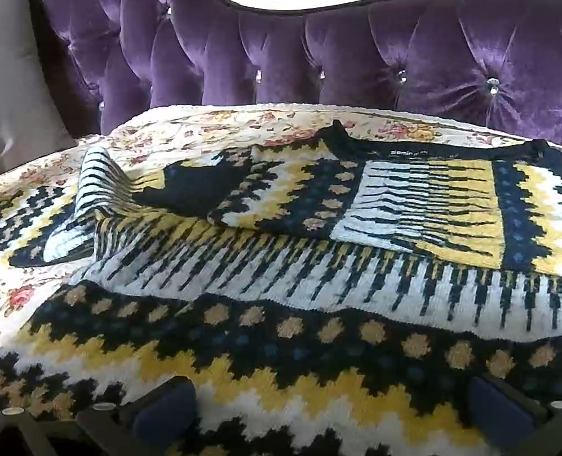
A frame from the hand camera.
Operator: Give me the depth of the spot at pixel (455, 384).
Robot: 120 millimeters
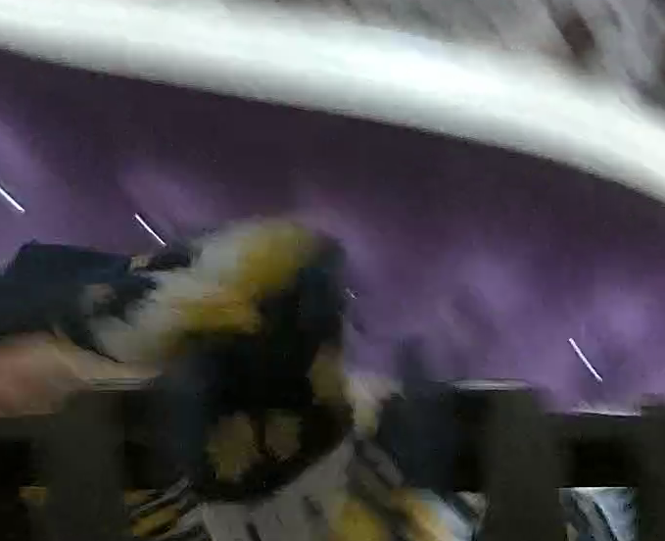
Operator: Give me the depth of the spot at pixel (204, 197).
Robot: 387 millimeters
